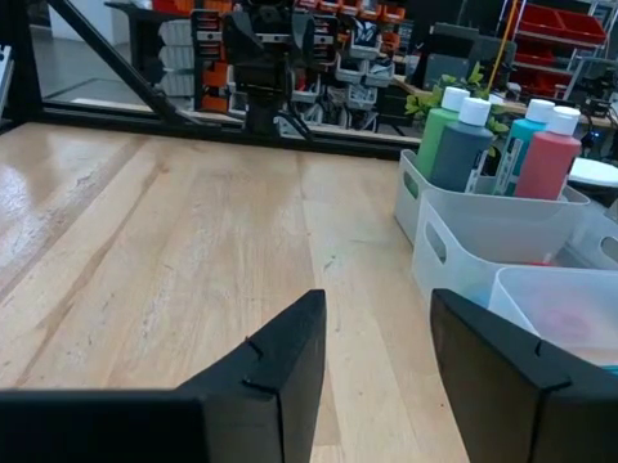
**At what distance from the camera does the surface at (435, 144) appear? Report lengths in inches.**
Estimated at 18.0 in.

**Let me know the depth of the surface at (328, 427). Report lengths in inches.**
About 9.8 in from the camera.

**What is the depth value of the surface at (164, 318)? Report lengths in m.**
Approximately 0.319 m.

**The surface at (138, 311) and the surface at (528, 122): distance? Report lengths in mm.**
Roughly 457 mm.

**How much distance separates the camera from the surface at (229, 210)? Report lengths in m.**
It's 0.491 m away.

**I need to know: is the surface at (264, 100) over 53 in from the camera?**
nope

